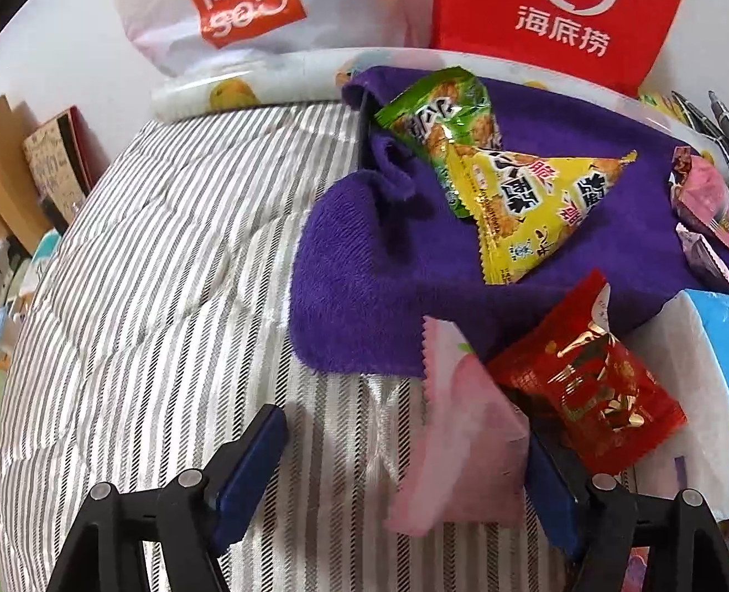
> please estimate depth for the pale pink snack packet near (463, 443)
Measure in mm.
Its depth is about 84 mm.
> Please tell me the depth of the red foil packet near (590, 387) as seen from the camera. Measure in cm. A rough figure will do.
The red foil packet near (590, 387) sits about 9 cm away.
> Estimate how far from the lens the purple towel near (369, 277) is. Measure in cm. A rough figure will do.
Approximately 11 cm.
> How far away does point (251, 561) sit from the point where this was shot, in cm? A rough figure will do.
Estimated at 9 cm.
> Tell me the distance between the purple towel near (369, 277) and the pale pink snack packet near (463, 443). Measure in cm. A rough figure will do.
Around 6 cm.
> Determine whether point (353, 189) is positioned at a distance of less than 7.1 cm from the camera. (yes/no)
No
